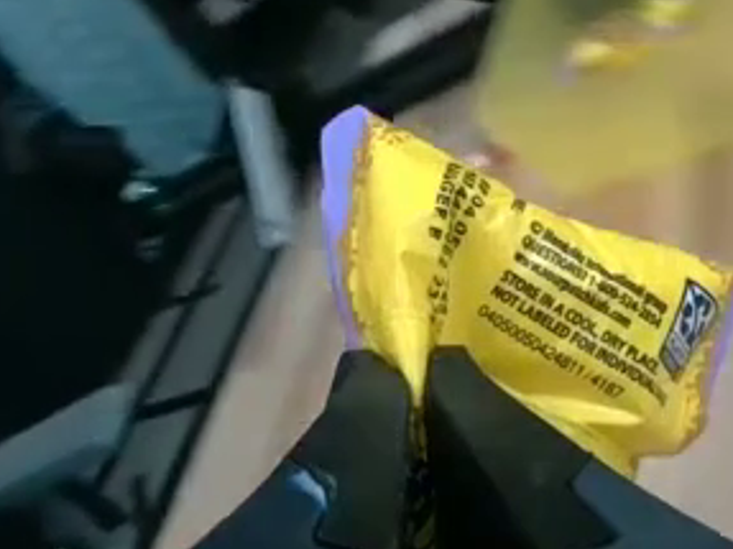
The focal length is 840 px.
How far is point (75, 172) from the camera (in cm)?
81.4
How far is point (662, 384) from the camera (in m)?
0.113
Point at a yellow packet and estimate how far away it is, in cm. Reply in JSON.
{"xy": [588, 312], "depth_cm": 11.3}
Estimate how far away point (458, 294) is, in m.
0.110
